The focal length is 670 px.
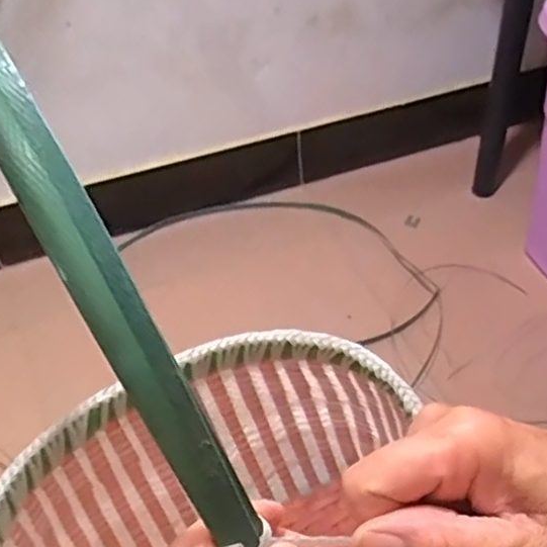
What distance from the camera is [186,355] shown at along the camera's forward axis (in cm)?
42.6

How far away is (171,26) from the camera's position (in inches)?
44.56

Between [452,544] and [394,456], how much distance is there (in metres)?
0.04

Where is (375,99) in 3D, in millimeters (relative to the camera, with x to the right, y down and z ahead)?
(210, -331, 1403)

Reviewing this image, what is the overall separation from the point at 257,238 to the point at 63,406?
0.45m

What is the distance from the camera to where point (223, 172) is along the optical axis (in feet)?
5.13

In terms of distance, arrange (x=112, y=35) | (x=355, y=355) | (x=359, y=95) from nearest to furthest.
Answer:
(x=355, y=355) → (x=112, y=35) → (x=359, y=95)

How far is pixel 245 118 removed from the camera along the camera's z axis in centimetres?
126.3

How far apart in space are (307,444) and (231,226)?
815mm

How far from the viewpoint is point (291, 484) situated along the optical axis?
524mm

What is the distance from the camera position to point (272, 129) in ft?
4.29

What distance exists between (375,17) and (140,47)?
42.5 centimetres

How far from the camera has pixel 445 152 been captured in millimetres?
1451

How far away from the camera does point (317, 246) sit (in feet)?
4.22

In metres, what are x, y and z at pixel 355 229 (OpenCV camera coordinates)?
(0.160, -0.078, 1.301)

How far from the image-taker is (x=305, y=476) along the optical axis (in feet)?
1.73

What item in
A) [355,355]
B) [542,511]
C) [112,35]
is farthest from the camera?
[112,35]

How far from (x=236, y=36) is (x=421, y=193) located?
0.49 meters

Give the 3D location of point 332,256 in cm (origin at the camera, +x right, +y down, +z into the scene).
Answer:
(11.4, -2.6, 127.4)

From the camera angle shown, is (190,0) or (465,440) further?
(190,0)

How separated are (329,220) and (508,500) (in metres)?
1.11

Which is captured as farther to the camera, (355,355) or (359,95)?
(359,95)
